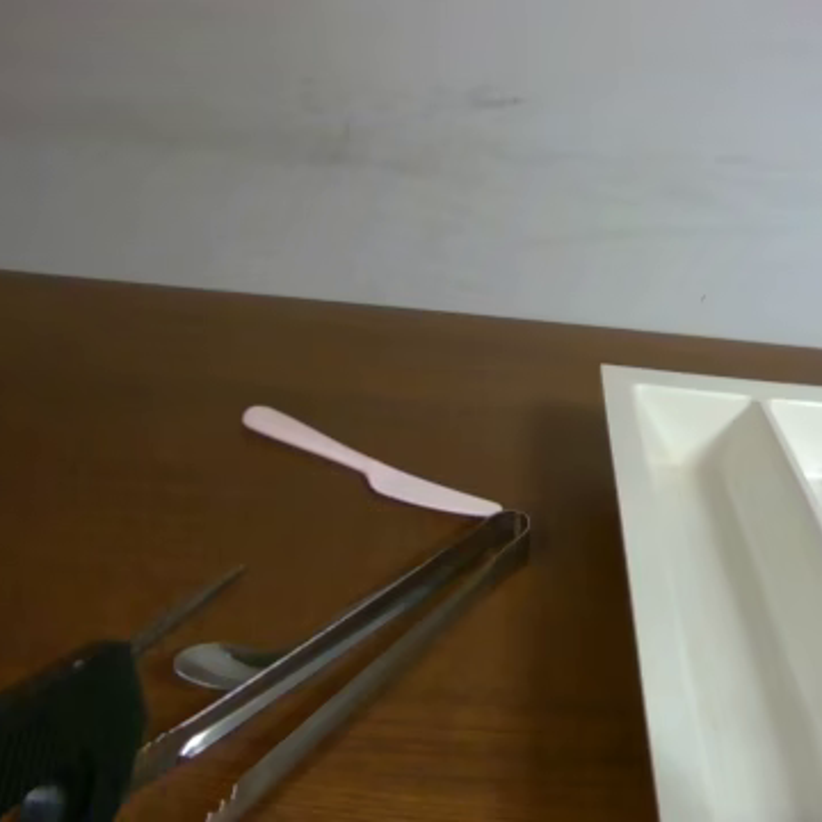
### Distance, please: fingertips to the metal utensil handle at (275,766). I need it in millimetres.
About 198 mm.

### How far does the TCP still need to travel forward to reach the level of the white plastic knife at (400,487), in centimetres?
About 27.7 cm.

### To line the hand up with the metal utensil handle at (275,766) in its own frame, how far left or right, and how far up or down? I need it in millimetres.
Left 77 mm, down 150 mm.

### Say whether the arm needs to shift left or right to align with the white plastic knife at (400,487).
Left.

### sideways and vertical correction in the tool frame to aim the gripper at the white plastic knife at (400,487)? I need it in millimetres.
Left 54 mm, down 144 mm.

